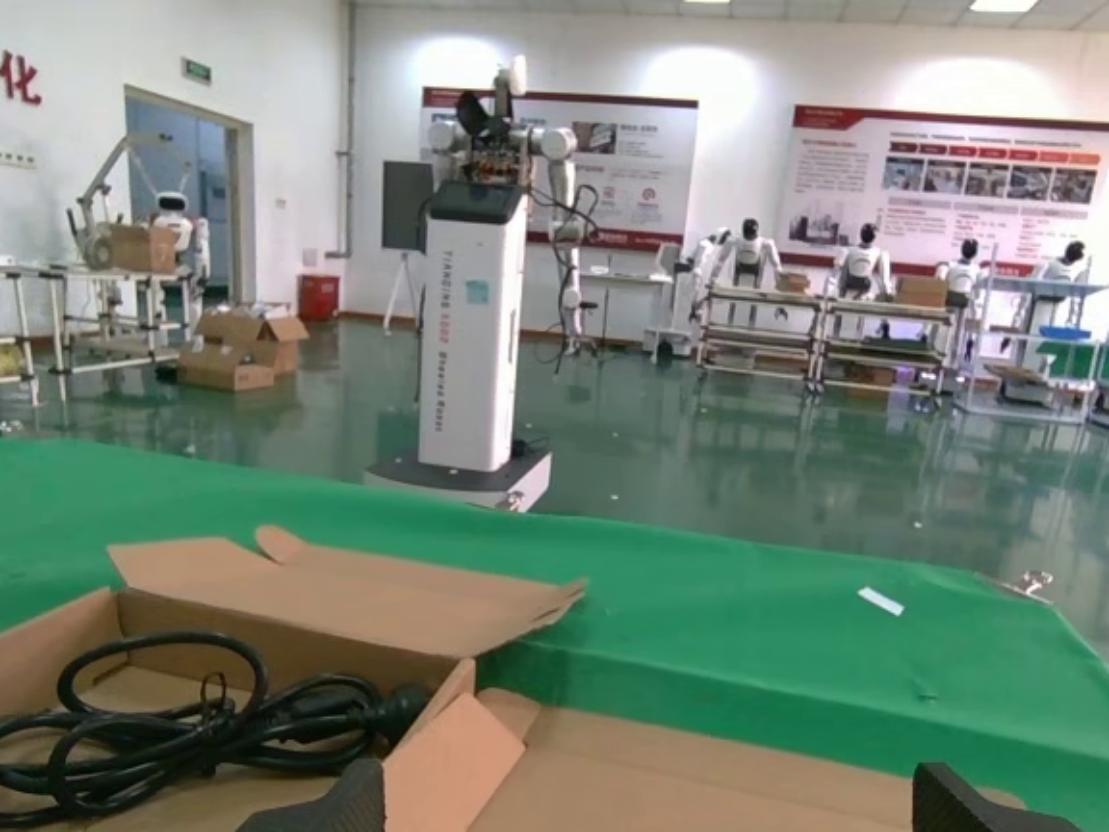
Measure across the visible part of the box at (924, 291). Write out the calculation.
Physical span: about 34.5 cm
Endpoints: (898, 289), (946, 294)
Apparent span = sqrt((946 - 898)^2 + (294 - 289)^2) = 48 px
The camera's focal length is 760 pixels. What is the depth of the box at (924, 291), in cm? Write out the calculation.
Distance from the camera = focal length * physical span / apparent span = 760 * 34.5 / 48 = 546.2 cm
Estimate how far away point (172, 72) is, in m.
5.296
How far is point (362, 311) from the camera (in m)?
7.115
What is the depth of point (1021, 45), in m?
5.711
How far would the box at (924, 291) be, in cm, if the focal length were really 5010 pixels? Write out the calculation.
Distance from the camera = focal length * physical span / apparent span = 5010 * 34.5 / 48 = 3600.9 cm
